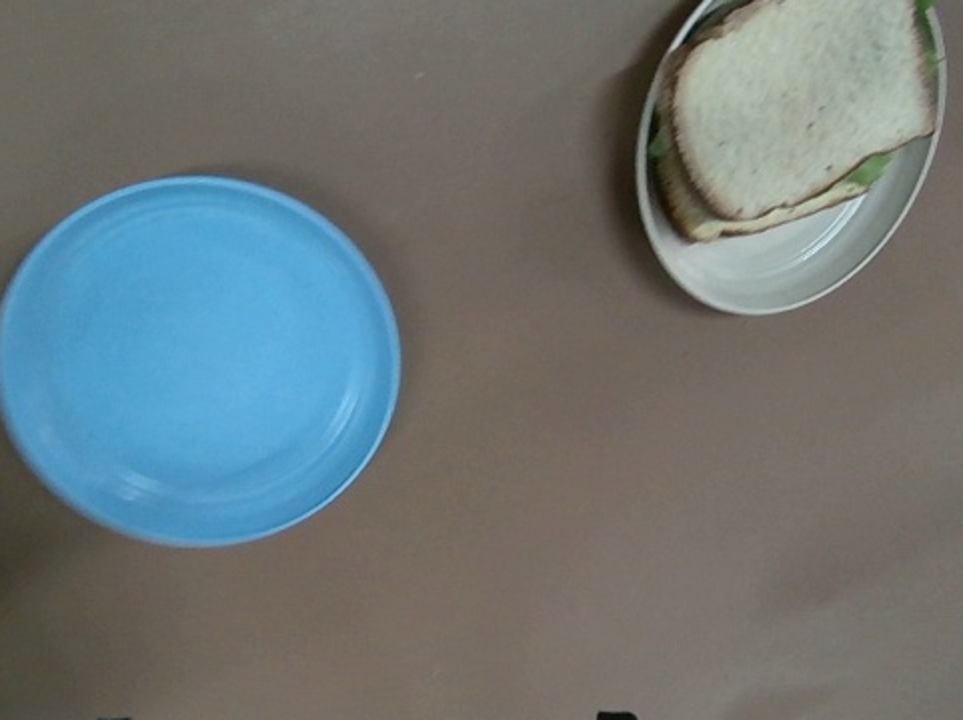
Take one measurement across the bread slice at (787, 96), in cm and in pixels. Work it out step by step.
Physical span ≈ 13.4 cm
Edge pixels: (681, 156), (916, 24)
Apparent span = √((916 − 681)² + (156 − 24)²) = 270 px
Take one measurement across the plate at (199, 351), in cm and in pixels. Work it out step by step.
Physical span ≈ 19.9 cm
Edge pixels: (196, 177), (196, 545)
Apparent span = 545 − 177 = 368 px
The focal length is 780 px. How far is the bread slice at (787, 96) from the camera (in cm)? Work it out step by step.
Distance from the camera = focal length × physical span ÷ apparent span = 780 × 13.4 ÷ 270 = 38.7 cm
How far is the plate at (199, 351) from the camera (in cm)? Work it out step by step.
Distance from the camera = focal length × physical span ÷ apparent span = 780 × 19.9 ÷ 368 = 42.2 cm
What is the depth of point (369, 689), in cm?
54.0
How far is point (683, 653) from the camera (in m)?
0.613
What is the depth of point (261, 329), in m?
0.411
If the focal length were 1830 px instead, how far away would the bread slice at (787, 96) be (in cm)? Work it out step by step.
Distance from the camera = focal length × physical span ÷ apparent span = 1830 × 13.4 ÷ 270 = 90.8 cm
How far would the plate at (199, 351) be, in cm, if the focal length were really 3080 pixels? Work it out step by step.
Distance from the camera = focal length × physical span ÷ apparent span = 3080 × 19.9 ÷ 368 = 166.6 cm
